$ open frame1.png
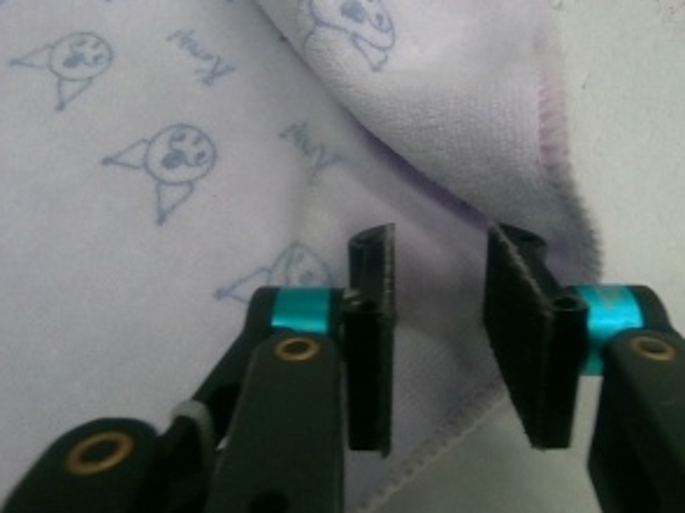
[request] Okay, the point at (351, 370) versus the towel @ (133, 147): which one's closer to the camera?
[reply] point at (351, 370)
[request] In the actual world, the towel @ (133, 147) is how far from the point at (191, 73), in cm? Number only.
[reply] 2.9
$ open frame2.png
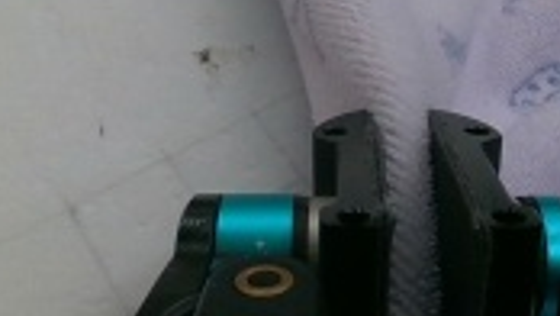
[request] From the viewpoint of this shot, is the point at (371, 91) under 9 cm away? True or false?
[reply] false
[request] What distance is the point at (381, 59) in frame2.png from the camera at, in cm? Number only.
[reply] 11.5
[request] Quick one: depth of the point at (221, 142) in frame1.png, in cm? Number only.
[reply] 12.5
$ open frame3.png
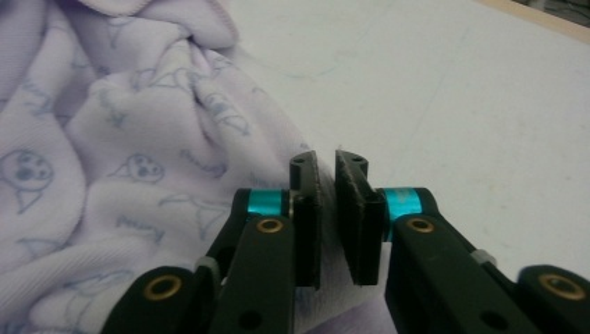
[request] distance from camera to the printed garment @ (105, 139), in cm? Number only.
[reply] 13.8
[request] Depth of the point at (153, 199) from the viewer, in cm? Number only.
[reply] 11.9
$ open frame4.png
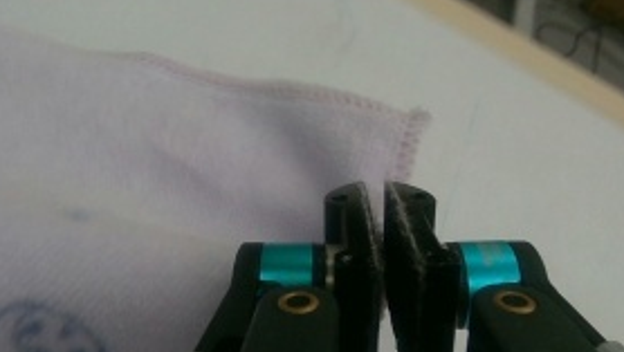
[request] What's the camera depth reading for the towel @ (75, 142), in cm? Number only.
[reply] 15.6
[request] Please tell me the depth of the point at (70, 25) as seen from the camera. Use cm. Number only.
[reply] 18.2
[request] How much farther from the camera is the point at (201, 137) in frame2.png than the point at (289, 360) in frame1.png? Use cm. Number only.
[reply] 7.4
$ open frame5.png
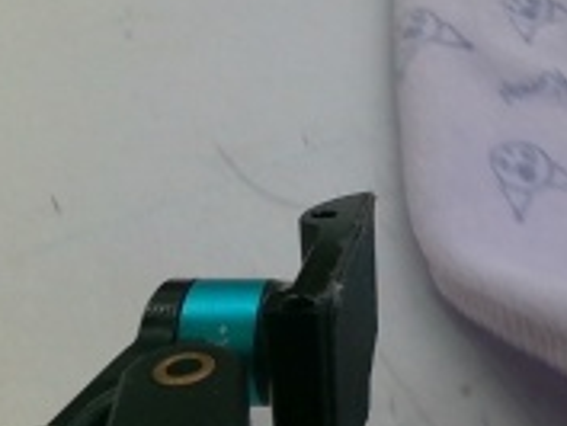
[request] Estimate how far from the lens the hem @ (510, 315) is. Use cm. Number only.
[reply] 14.3
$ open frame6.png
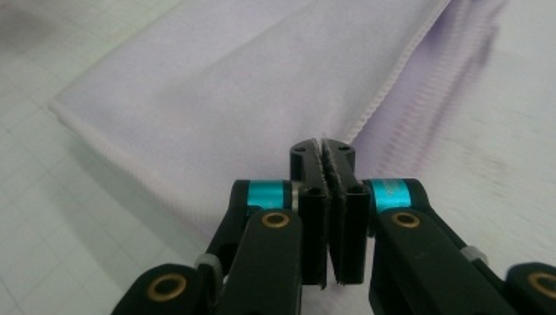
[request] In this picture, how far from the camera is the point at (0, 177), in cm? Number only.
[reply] 20.0
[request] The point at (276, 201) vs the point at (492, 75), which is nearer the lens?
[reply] point at (276, 201)
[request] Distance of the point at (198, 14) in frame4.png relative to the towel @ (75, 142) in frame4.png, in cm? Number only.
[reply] 7.9
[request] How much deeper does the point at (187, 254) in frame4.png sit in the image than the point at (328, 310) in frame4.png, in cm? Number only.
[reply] 7.2
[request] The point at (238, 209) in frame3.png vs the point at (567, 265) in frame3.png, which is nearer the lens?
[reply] point at (238, 209) in frame3.png
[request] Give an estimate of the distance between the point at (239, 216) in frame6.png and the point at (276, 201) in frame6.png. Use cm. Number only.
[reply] 1.0
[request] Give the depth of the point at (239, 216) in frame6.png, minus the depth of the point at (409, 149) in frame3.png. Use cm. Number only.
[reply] -11.1
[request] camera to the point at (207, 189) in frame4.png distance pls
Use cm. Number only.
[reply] 16.0
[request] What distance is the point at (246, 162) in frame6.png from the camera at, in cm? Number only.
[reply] 15.4
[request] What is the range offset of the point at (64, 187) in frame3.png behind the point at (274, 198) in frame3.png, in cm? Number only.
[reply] 4.1
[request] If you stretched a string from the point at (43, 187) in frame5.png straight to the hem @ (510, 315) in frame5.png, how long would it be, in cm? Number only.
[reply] 12.1
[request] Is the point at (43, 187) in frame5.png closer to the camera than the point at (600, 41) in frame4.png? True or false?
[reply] true
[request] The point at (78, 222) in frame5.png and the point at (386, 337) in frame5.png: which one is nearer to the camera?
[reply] point at (386, 337) in frame5.png
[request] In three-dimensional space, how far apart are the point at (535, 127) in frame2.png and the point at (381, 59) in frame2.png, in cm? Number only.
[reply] 4.0
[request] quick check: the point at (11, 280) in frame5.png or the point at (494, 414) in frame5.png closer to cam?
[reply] point at (494, 414) in frame5.png
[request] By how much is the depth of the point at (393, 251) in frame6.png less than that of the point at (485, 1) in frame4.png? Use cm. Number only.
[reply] 151.9
